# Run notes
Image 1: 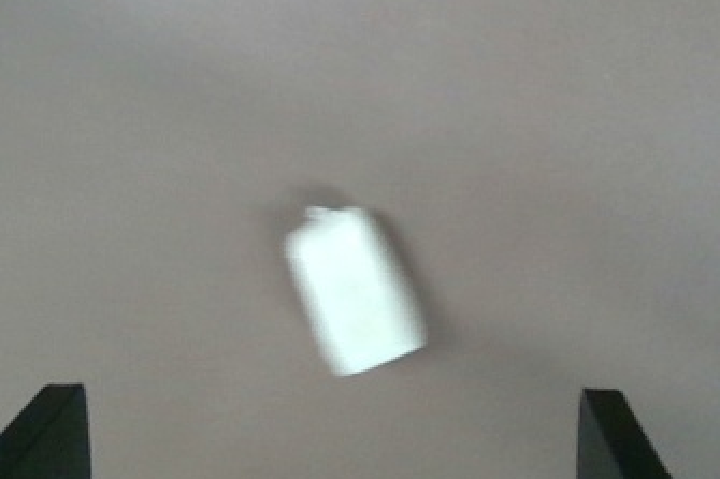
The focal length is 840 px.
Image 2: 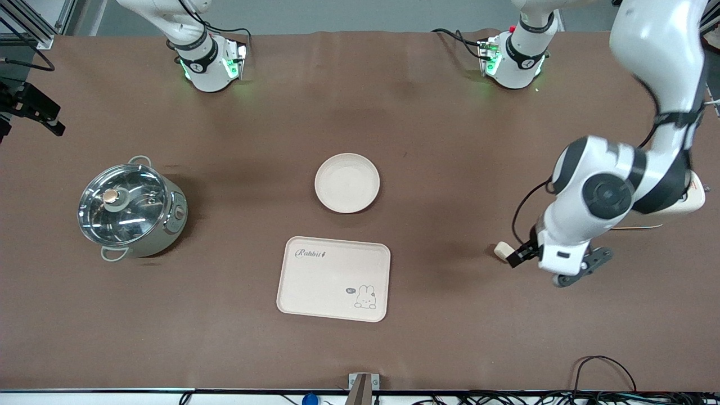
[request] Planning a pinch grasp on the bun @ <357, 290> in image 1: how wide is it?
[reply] 5.0 centimetres
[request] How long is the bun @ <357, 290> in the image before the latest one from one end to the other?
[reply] 7.5 centimetres
